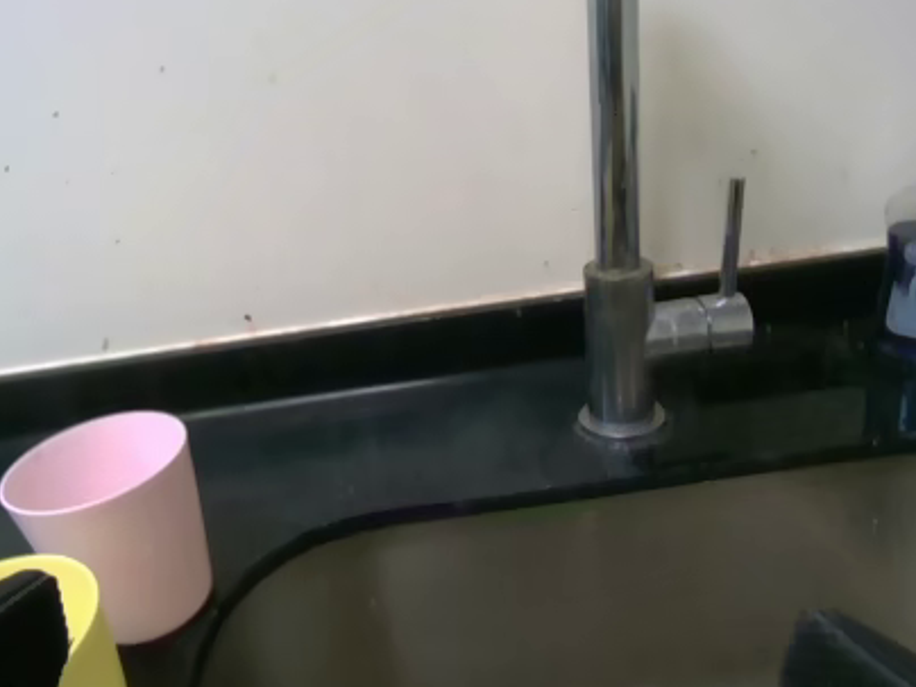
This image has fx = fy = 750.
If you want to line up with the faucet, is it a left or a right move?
right
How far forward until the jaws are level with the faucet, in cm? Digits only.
29.8
